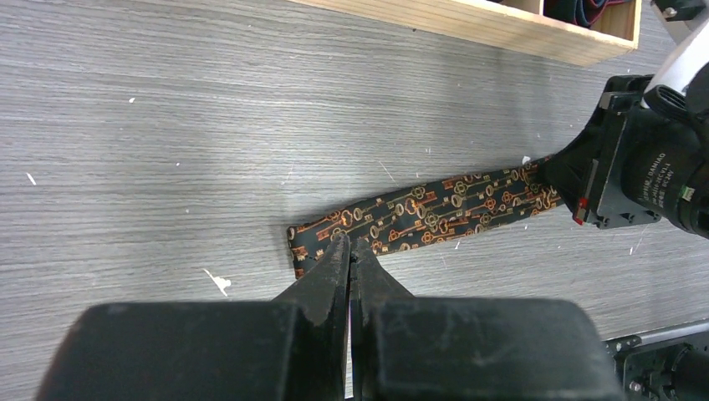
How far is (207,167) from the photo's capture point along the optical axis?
0.765 ft

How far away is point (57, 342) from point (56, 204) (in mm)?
81

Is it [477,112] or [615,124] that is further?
[477,112]

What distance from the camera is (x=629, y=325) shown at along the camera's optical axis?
40.0 centimetres

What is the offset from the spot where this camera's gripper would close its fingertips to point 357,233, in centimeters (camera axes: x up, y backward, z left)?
(-0.4, -10.9, -0.5)

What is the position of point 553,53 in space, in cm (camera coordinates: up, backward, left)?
(13.4, -32.2, -18.0)

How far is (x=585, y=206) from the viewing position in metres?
0.247

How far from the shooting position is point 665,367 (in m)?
0.409

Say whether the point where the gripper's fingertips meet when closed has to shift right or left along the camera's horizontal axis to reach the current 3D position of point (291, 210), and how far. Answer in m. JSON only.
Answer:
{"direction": "left", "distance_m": 0.042}

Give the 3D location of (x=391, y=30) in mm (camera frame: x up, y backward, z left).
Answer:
(132, -275, -29)

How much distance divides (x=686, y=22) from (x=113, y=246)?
34.8cm

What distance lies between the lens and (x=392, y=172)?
28.2 cm

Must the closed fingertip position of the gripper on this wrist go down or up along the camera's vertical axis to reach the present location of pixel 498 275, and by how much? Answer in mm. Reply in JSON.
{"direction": "down", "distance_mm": 48}

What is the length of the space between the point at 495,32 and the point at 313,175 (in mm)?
184

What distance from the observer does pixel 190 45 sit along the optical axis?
22.5 cm

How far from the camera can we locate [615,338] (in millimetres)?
395

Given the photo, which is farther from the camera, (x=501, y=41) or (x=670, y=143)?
(x=501, y=41)

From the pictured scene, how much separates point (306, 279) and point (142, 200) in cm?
17.0

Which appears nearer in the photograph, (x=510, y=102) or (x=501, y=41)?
(x=501, y=41)

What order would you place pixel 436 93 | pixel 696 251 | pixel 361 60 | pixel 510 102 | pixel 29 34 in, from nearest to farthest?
pixel 29 34, pixel 361 60, pixel 436 93, pixel 510 102, pixel 696 251

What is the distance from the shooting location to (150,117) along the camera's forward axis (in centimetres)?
22.0

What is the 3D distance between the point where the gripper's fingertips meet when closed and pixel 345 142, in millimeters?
133

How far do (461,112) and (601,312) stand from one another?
27.0 centimetres

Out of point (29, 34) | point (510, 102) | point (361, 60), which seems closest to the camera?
point (29, 34)

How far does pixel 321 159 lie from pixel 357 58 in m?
0.080

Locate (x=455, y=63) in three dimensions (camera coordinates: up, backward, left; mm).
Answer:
(115, -297, -84)

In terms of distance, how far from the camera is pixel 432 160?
0.294 metres
